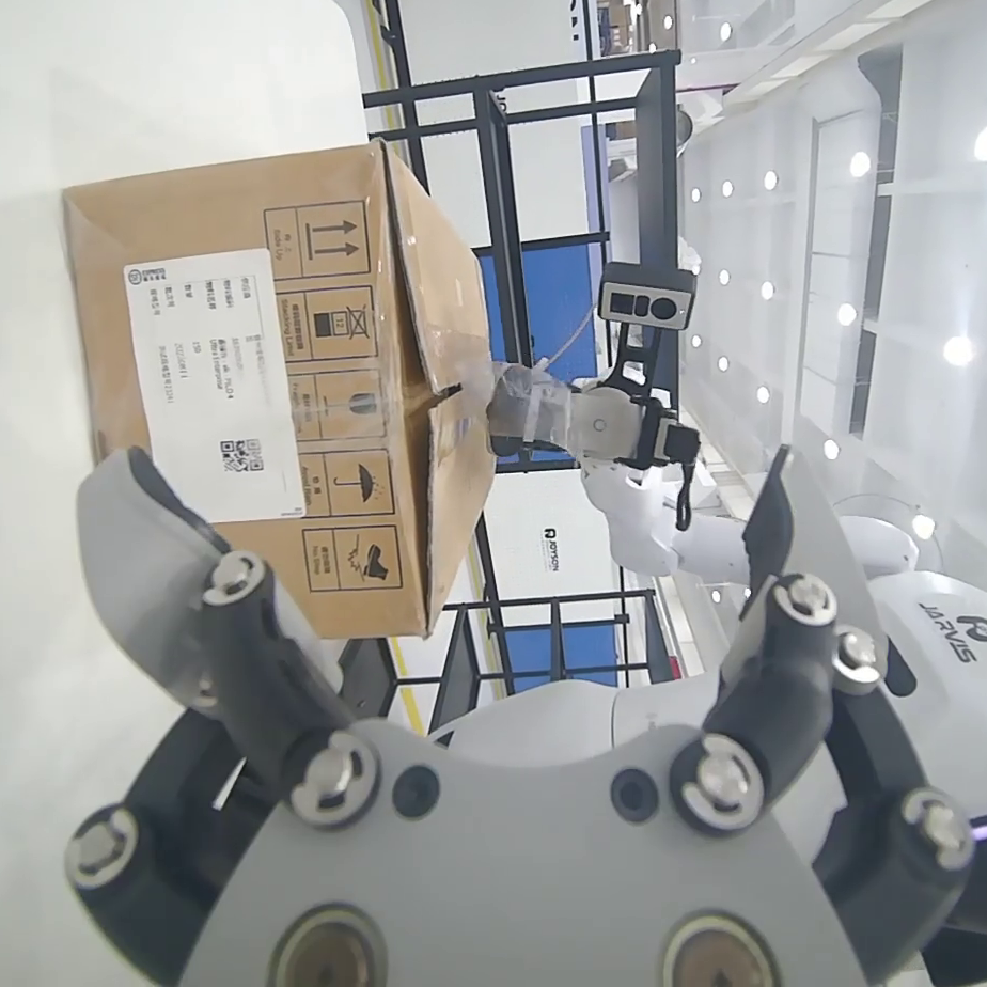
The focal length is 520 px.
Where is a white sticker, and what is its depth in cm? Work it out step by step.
Position in the image: (204, 315)
Opposite edges: (195, 257), (233, 520)
Apparent size = sqrt((233 - 195)^2 + (520 - 257)^2) = 266 px
Physical size: about 12.7 cm
Depth = focal length * physical size / apparent size = 520 * 12.7 / 266 = 24.8 cm
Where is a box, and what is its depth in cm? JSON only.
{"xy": [285, 323], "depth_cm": 23.6}
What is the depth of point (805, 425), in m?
5.806
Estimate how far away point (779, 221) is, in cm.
572.2
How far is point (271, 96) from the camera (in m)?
0.427
